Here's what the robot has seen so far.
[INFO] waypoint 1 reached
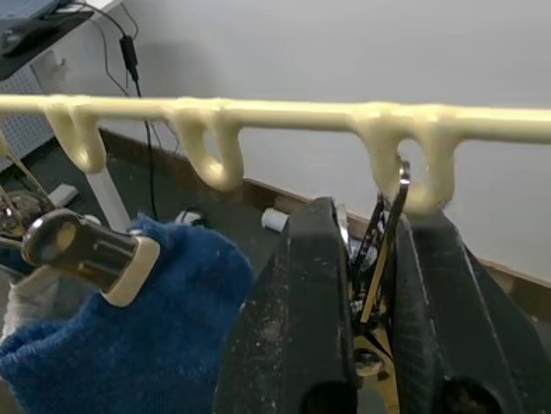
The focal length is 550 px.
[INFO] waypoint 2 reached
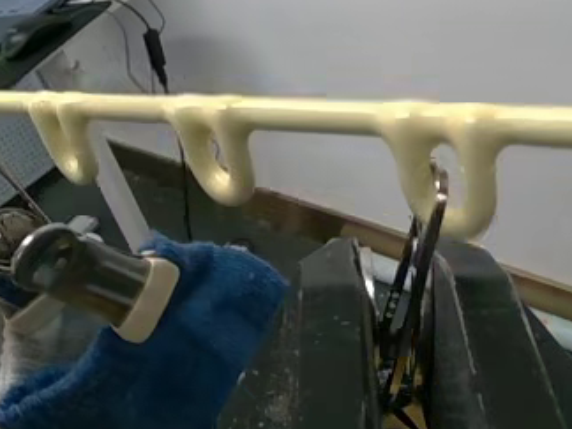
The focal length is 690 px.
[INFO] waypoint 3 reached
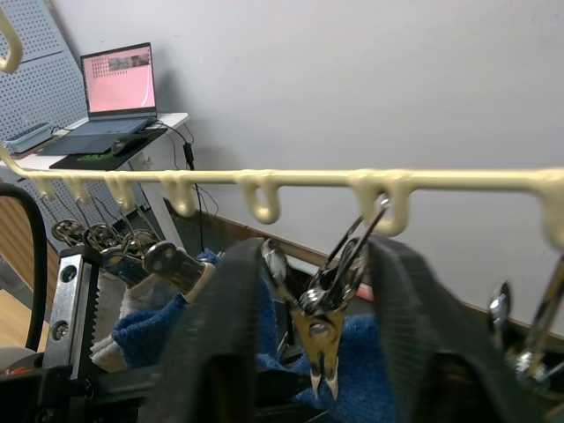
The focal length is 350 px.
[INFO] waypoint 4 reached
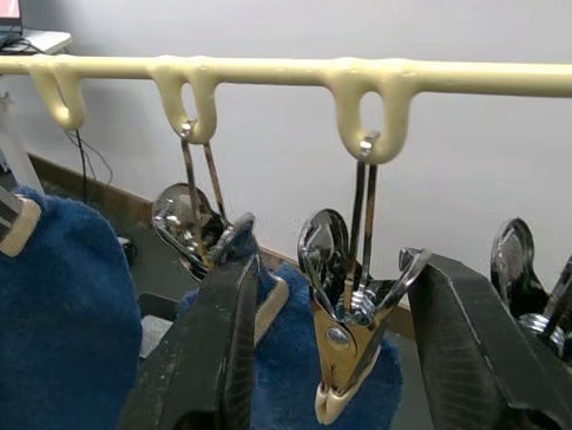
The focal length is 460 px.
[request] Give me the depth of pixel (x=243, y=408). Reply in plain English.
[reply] 0.071m or so.
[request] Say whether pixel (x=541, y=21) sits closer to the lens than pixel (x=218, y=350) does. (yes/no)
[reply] No
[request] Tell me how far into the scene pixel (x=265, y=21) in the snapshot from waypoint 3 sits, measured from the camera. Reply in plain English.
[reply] Pixel (x=265, y=21) in the snapshot from waypoint 3 sits about 0.863m away.
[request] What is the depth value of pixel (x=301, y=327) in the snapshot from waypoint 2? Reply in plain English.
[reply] Around 0.075m.
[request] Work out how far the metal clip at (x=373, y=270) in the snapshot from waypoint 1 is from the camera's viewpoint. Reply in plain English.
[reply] 0.084m.
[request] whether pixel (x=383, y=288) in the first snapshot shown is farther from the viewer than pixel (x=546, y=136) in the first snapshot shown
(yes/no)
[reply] Yes
